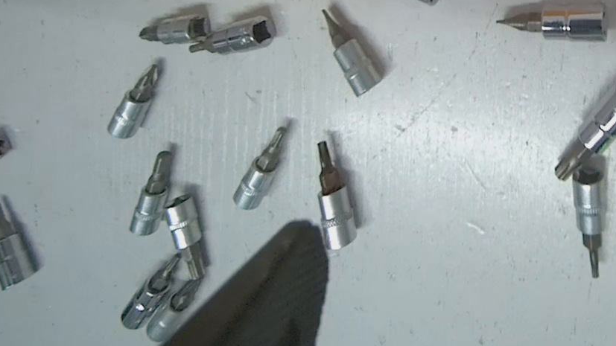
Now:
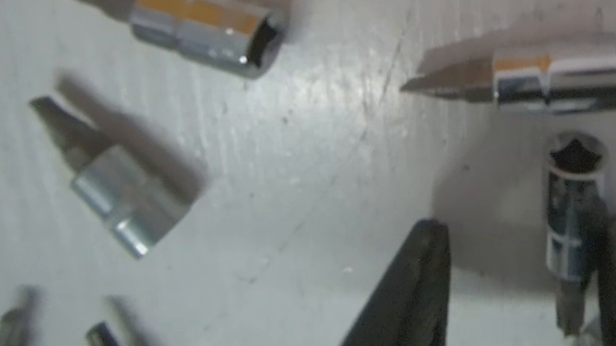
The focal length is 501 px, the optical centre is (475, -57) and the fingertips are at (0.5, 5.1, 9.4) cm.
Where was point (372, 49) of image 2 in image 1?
[485, 2]
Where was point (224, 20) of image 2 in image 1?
out of view
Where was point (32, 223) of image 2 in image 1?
[300, 81]
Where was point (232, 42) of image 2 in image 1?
out of view
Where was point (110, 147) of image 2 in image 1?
[351, 39]
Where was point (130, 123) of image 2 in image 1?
[359, 31]
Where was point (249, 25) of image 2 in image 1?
out of view
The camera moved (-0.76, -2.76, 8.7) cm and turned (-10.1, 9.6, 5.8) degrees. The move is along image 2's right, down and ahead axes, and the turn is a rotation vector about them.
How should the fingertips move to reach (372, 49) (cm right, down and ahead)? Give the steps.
Same point in image 1: (485, 2)
Lens distortion: small
Without the rotation = (485, 2) rotated by (10.1, -9.6, -5.8) degrees = (402, -84)
Parallax in y = -84 − 49 = -133 px
Pixels from centre = -84 − (-57) = -27 px
Depth = (focal length × move down − pixels from centre × move ahead) / parallax = (501 × (-2.76) − (-27) × 8.7) / (-133) = (-1382.76 − (-234.9)) / (-133) = -1147.86 / (-133) = 8.6 cm
Right of the camera = (x − centre x) × depth / focal length = (372 − 475) × 8.6 / 501 = -1.8 cm
Down from the camera = (y − centre y) × depth / focal length = (49 − (-57)) × 8.6 / 501 = 1.8 cm
From the fingertips = (right, down, depth) − fingertips = (-1.8, 1.8, 8.6) − (0.5, 5.1, 9.4) = (-2.3, -3.3, -0.8) cm
Would the fingertips close on that exact spot? no
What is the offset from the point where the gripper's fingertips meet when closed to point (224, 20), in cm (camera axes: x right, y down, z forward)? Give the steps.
Same point in image 1: out of view, so can't triangulate
Depth by eye ≈ 8.0 cm
Right of the camera = (x − centre x) × depth / focal length = (224 − 475) × 8.0 / 501 = -4.0 cm
Down from the camera = (y − centre y) × depth / focal length = (20 − (-57)) × 8.0 / 501 = 1.2 cm
From the fingertips = (right, down, depth) − fingertips = (-4.0, 1.2, 8.0) − (0.5, 5.1, 9.4) = (-4.5, -3.9, -1.4) cm
Would the fingertips close on that exact spot? no
